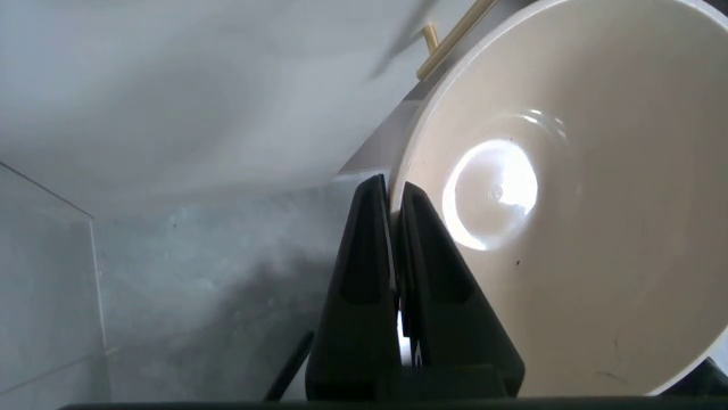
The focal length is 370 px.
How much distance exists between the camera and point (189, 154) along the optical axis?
44.0cm

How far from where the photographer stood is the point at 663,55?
13.8 cm

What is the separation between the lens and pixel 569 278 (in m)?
0.182

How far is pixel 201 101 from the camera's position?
1.085ft

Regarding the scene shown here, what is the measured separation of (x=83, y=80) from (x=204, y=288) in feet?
1.844

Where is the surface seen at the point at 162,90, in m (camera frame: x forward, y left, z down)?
(0.298, 0.162, -0.097)

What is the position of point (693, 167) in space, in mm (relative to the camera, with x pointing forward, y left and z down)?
(156, -141, -18)

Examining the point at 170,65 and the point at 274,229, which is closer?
the point at 170,65

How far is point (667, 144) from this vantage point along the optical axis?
0.160 metres

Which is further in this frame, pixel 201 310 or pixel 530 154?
pixel 201 310

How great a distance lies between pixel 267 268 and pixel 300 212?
0.143m

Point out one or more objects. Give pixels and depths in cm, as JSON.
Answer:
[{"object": "bowl", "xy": [570, 194], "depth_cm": 18.6}]

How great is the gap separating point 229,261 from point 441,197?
686 millimetres

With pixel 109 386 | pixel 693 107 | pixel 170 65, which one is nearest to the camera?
pixel 693 107

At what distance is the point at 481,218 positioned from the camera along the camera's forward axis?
0.185 m

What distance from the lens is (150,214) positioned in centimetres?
72.9

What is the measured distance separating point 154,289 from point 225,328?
157mm

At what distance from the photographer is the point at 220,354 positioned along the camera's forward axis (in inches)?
29.20
